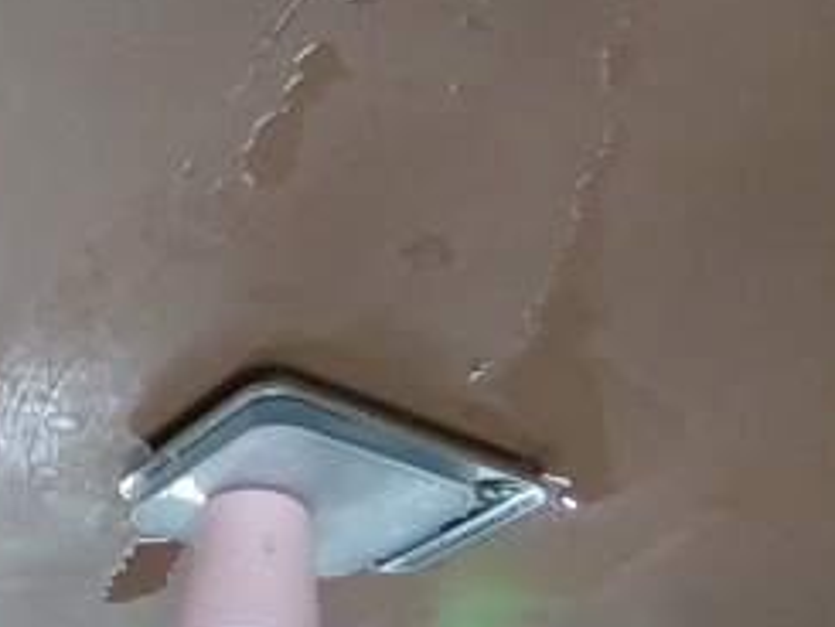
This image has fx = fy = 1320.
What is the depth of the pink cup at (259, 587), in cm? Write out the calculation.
Real size ≈ 6.6 cm
Endpoints: (182, 587), (315, 587)
Size in the image = 315 - 182 = 133 px
Distance from the camera = focal length * real size / size in the image = 1320 * 6.6 / 133 = 65.5 cm
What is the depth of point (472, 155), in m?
0.533
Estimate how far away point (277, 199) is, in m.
0.549
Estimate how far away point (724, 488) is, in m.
0.813
